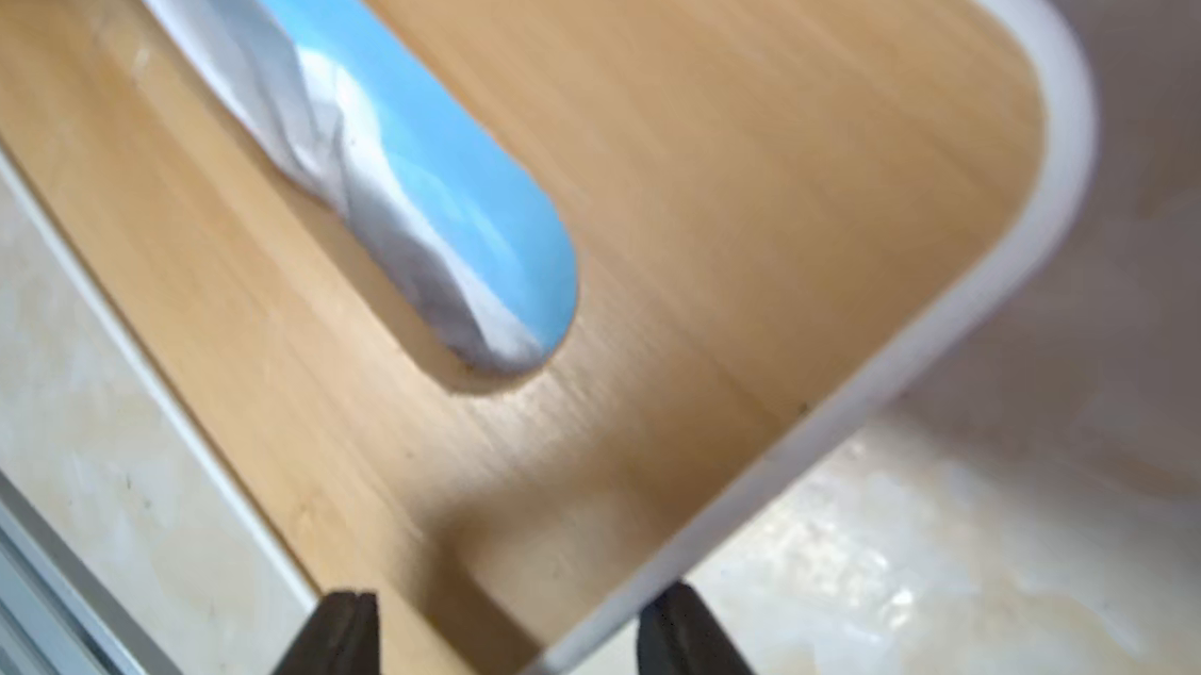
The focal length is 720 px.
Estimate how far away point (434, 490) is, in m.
0.104
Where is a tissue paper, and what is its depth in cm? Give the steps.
Position in the image: (354, 75)
Edge pixels: (260, 146), (385, 28)
Apparent size = sqrt((385 - 260)^2 + (146 - 28)^2) = 172 px
Real size: about 2.7 cm
Depth = focal length * real size / apparent size = 720 * 2.7 / 172 = 11.3 cm
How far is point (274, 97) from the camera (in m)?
0.114
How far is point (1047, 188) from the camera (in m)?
0.070
